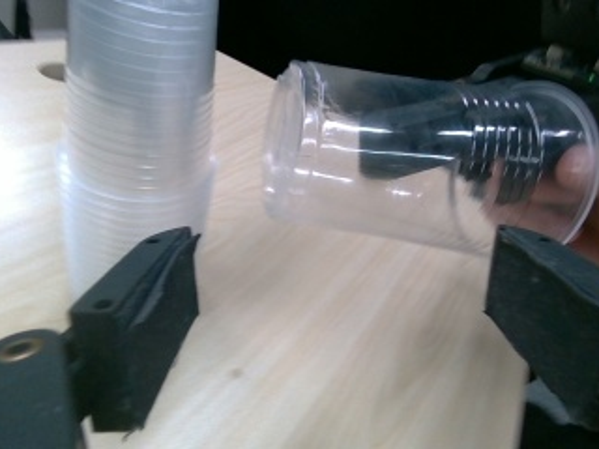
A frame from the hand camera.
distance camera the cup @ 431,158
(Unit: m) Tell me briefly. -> Depth: 0.130m.
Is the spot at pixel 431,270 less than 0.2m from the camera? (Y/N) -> N.
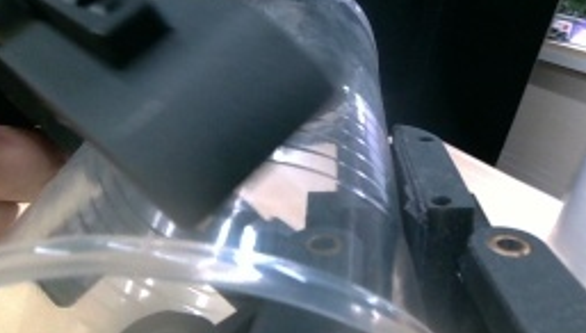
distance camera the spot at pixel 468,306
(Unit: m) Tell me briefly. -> Depth: 0.071m.
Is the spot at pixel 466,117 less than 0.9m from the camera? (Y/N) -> N.
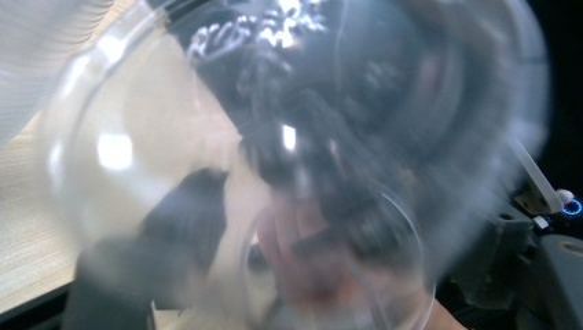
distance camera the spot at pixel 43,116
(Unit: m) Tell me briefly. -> Depth: 0.220m.
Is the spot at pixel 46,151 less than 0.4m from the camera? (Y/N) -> Y.
